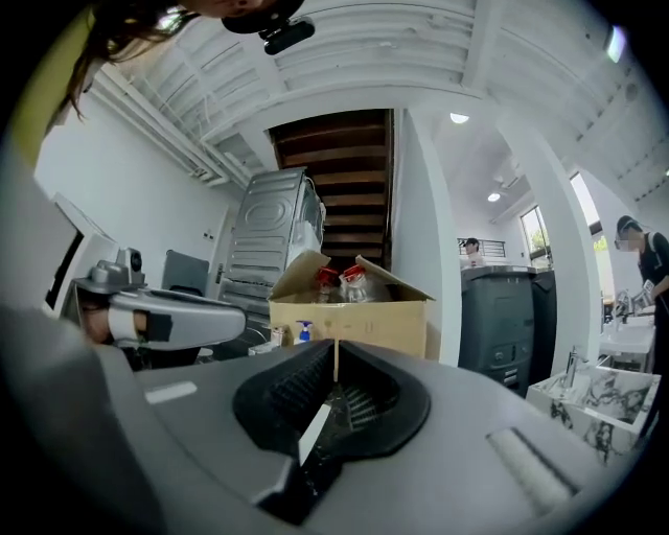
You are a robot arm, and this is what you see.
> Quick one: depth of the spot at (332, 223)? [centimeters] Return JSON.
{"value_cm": 205.3}
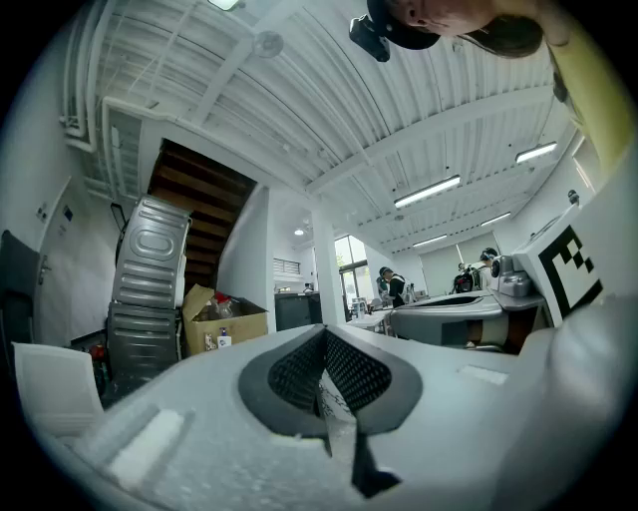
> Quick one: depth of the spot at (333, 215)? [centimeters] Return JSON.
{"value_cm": 280.3}
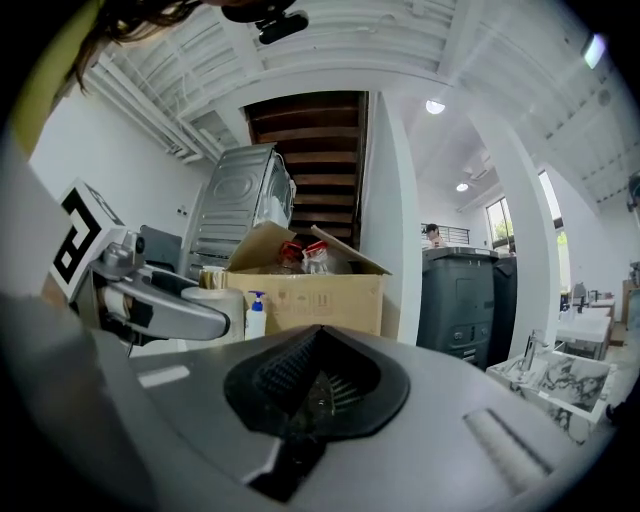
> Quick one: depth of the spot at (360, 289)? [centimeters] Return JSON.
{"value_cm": 40.3}
